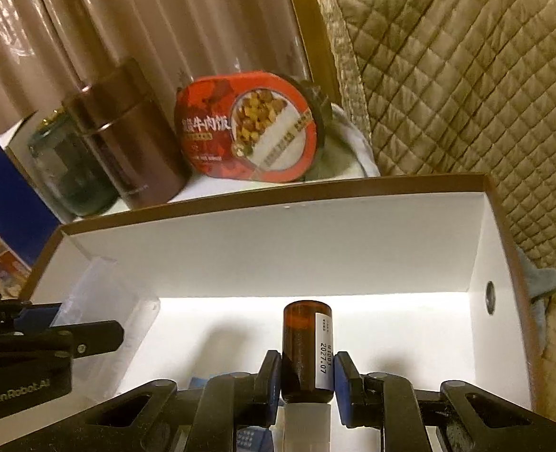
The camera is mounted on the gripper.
Weighing the white box at (260, 250) against the point at (551, 65) for camera distance, the nearer is the white box at (260, 250).
Of the two, the point at (395, 284) and the point at (381, 127), the farther is the point at (381, 127).
The distance from the camera to the point at (316, 250) is ten inches.
Seen from the camera, the point at (65, 53) lies further off than the point at (419, 273) by about thirty-five inches.
The distance from the camera to the point at (501, 27) is thirteen inches.
